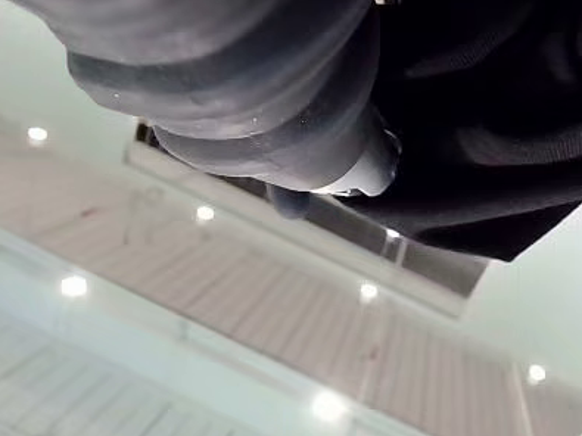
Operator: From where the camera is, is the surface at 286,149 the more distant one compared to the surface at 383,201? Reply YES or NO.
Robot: NO
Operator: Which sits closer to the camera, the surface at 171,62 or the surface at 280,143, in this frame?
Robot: the surface at 171,62
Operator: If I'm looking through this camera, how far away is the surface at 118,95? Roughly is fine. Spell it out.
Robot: seven centimetres
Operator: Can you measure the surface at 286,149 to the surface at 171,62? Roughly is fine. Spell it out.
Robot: three centimetres
